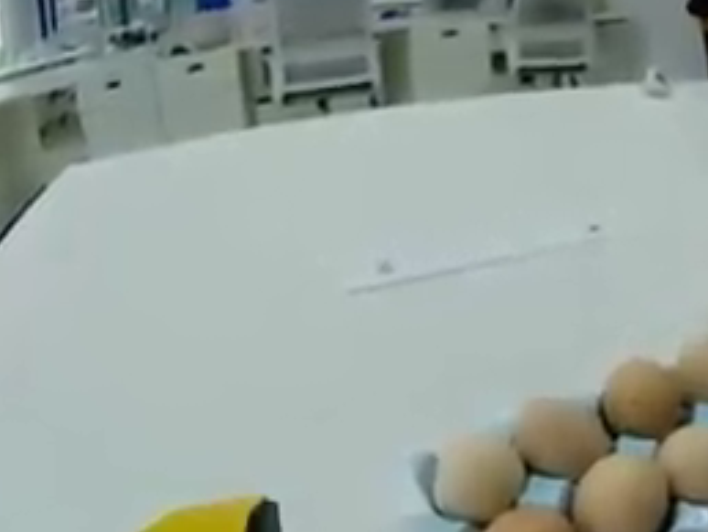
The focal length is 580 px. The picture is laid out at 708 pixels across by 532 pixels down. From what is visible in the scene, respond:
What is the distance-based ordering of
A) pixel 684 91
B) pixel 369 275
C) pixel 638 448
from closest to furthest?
pixel 638 448 → pixel 369 275 → pixel 684 91

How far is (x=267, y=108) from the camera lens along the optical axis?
2.561m

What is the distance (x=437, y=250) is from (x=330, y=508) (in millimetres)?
284

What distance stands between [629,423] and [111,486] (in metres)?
0.290

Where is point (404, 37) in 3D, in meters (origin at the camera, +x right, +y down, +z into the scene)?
(0.194, -1.040, 2.525)

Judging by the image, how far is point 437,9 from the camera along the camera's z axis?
120.74 inches

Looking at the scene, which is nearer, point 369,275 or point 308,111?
point 369,275

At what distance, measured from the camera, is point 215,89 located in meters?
2.399

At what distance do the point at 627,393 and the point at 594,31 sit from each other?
2.812 meters

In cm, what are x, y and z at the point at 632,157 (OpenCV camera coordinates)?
(35.0, -13.9, 67.0)

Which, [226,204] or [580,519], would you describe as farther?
[226,204]

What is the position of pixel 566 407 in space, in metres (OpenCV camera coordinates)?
(0.094, 0.066, 0.247)

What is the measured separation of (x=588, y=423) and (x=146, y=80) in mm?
2488

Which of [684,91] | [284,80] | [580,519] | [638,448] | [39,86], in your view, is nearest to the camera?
[580,519]

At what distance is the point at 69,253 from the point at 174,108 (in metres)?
1.954

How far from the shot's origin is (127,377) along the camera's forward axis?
0.405 metres

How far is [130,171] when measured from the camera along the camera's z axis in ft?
2.852

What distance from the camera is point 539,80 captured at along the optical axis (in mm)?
2634

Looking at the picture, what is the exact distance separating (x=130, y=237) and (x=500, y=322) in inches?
17.24

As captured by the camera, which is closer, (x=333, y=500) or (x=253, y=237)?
(x=333, y=500)

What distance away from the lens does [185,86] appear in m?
2.370

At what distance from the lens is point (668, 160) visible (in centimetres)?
64.9

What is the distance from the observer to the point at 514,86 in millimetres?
2629
